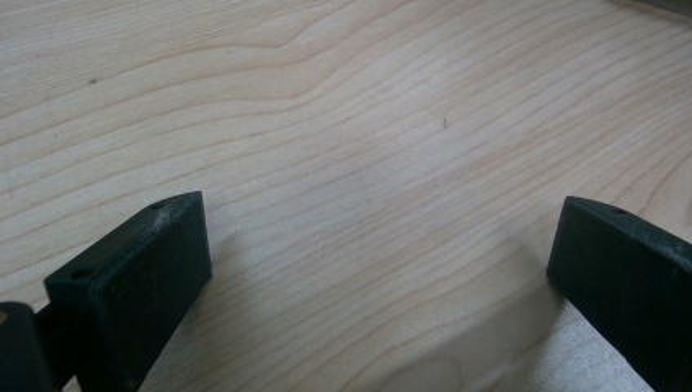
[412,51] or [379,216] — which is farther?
[412,51]

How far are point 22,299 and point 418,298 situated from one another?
0.349 ft

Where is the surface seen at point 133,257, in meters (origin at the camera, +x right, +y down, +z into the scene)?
(-0.038, 0.011, 0.062)

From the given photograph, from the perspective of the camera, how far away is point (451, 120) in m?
0.119

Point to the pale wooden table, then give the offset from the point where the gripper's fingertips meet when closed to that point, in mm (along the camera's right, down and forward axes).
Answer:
[343,98], offset (-10, -41, 9)

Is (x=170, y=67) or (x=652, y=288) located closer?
(x=652, y=288)

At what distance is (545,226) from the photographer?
10.4 cm

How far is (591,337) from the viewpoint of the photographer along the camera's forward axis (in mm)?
91

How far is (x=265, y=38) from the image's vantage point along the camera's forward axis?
134 mm

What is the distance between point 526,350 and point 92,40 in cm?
17.8

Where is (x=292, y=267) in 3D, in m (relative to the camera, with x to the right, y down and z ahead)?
(-0.015, 0.020, 0.098)

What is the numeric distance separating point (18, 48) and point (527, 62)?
0.618 feet

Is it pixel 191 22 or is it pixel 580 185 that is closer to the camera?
pixel 580 185

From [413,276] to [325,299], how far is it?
2.5 centimetres

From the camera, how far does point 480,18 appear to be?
13.9cm

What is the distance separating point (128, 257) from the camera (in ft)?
0.202

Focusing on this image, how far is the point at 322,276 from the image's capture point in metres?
0.097

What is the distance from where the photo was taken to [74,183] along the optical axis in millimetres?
108
